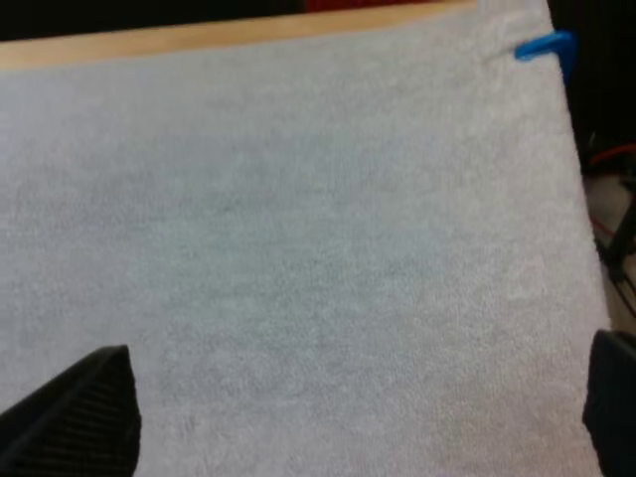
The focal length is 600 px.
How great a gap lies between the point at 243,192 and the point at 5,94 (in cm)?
29.5

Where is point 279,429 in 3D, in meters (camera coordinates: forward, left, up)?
(0.433, 0.032, -0.130)

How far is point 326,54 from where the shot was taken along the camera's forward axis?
1.951 ft

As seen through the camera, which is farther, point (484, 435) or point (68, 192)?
point (68, 192)

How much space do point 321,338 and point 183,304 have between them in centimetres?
11.7

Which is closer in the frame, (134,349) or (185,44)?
(134,349)

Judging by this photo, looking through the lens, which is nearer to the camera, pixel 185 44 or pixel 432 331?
pixel 432 331

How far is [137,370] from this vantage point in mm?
468

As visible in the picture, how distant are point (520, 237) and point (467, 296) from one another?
6.7 centimetres

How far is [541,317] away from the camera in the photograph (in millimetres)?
448

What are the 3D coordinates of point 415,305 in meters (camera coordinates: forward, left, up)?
(0.464, -0.069, -0.044)

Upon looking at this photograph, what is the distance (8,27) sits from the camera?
2.247ft

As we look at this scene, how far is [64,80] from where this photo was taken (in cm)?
62.5

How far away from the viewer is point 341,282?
0.481 m

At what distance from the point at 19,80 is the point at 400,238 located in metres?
0.438

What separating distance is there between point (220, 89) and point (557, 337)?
1.243ft

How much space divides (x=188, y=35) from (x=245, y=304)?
31.5cm

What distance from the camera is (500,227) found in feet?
1.593

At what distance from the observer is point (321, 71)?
586 millimetres

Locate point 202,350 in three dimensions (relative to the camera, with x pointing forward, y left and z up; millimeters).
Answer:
(469, 95, -79)

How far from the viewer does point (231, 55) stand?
610 millimetres
